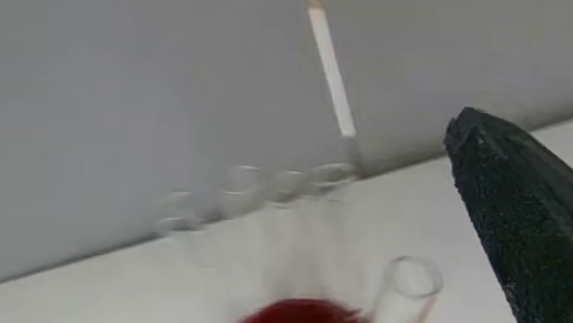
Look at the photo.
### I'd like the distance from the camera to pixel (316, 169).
20.3 inches.

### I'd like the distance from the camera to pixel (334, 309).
14.0 inches.

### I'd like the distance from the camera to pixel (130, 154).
18.5 inches.

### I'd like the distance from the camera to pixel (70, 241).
20.4 inches.

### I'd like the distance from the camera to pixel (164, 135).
18.3 inches.

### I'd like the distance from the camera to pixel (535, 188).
4.3 inches.

